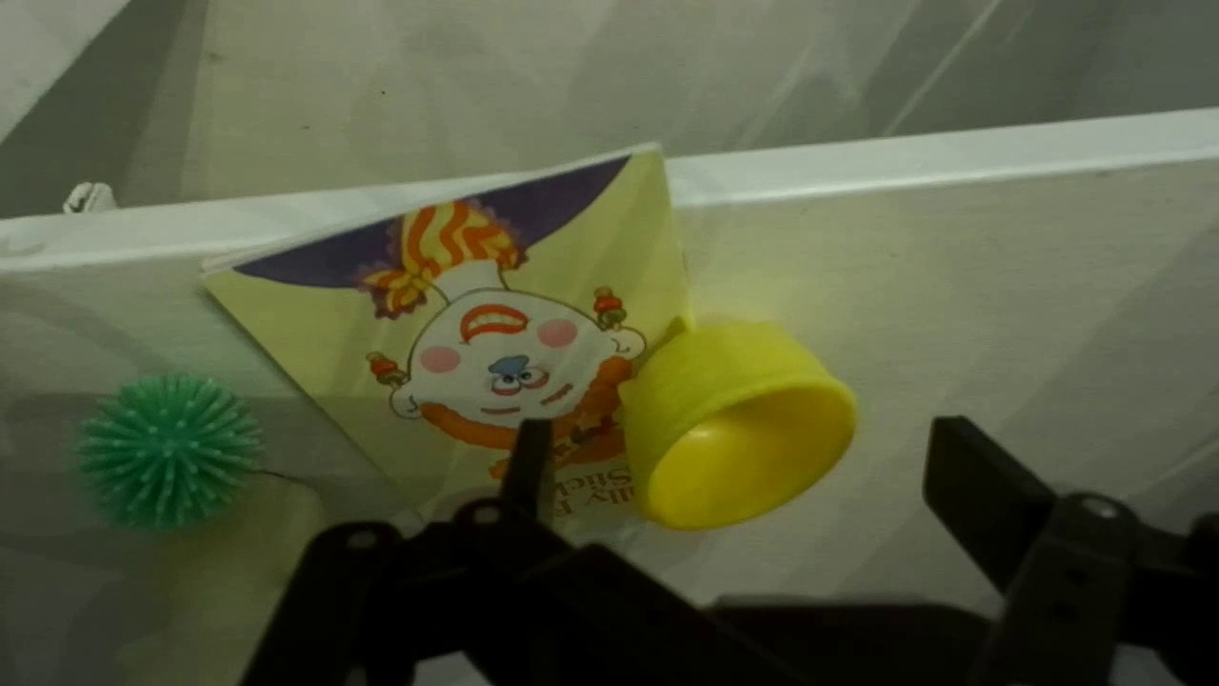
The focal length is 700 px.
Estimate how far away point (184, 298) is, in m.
0.159
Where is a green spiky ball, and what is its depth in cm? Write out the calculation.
Pixel: (169, 448)
Edges: (142, 378), (194, 522)
Apparent size = sqrt((194 - 142)^2 + (522 - 378)^2) = 153 px
Physical size: about 3.7 cm
Distance = focal length * physical size / apparent size = 700 * 3.7 / 153 = 16.9 cm
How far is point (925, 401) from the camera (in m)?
0.228
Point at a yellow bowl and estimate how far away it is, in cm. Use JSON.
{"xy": [738, 425], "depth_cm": 18.4}
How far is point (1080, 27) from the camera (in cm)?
44.2
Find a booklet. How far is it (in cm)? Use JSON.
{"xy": [494, 333], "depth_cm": 17.7}
